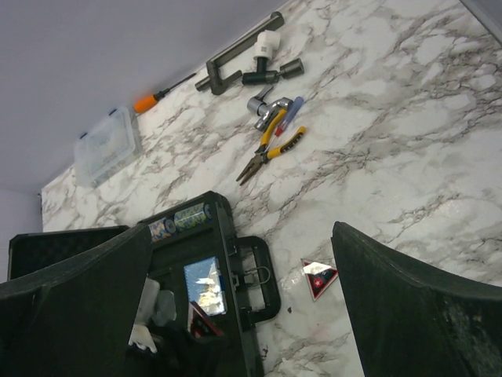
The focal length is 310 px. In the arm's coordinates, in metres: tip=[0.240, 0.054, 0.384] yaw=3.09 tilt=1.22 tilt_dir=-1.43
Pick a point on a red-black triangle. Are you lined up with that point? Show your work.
Red-black triangle: pixel (319, 280)
Spot straight below the gripper: (367, 268)
Offset right in the image: about -0.074 m
Offset up in the image: about -0.016 m
Image right, in the arm's axes = (cos(yaw), sin(yaw)) = (cos(3.09), sin(3.09)) = (-0.999, 0.052)
Image up, in the arm's axes = (-sin(yaw), cos(yaw)) = (-0.052, -0.999)
Move = offset right * image right + offset up * image up = -0.074 * (-0.999, 0.052) + (-0.016) * (-0.052, -0.999) = (0.075, 0.012) m
Target = tip + move = (0.240, 0.054) + (0.075, 0.012) = (0.315, 0.066) m
Distance to move = sqrt(0.075^2 + 0.012^2) = 0.076 m
Lined up (within 0.02 m)? 0.076 >= 0.02, so no
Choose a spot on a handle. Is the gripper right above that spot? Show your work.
Handle: pixel (255, 243)
Spot straight below the gripper: (367, 268)
Offset right in the image: about -0.177 m
Offset up in the image: about 0.048 m
Image right, in the arm's axes = (cos(yaw), sin(yaw)) = (cos(3.09), sin(3.09)) = (-0.999, 0.052)
Image up, in the arm's axes = (-sin(yaw), cos(yaw)) = (-0.052, -0.999)
Move = offset right * image right + offset up * image up = -0.177 * (-0.999, 0.052) + 0.048 * (-0.052, -0.999) = (0.174, -0.057) m
Target = tip + move = (0.240, 0.054) + (0.174, -0.057) = (0.414, -0.003) m
Distance to move = sqrt(0.174^2 + (-0.057)^2) = 0.183 m
Lined up (within 0.02 m)? 0.183 >= 0.02, so no
